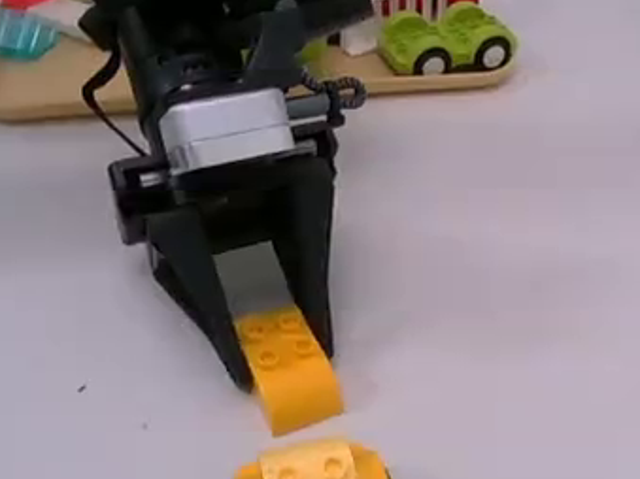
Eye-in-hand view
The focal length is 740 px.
If the green toy vehicle at pixel (x=467, y=38) tows the yellow block at pixel (x=291, y=368) behind it, which way is the pair heading in the image, right or left?
[A] left [B] right
B
Would pushing the yellow block at pixel (x=291, y=368) away from the green toy vehicle at pixel (x=467, y=38) send it rightward in this image?
[A] yes [B] no
B
Suppose a lens blur is added that grows stronger with distance from the camera. Which of the green toy vehicle at pixel (x=467, y=38) or the yellow block at pixel (x=291, y=368) would be more blurred?
[A] the green toy vehicle [B] the yellow block
A
